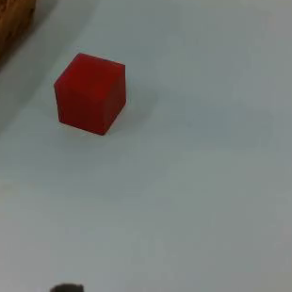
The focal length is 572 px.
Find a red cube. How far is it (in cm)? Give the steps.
Pixel: (90, 91)
Edges: (80, 128), (99, 58)
Apparent size = sqrt((99 - 80)^2 + (128 - 58)^2) = 73 px
Actual size ≈ 6.7 cm
Depth = focal length * actual size / apparent size = 572 * 6.7 / 73 = 52.5 cm
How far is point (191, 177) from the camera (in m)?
0.497
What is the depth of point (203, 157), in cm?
51.2
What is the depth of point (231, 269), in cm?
43.7
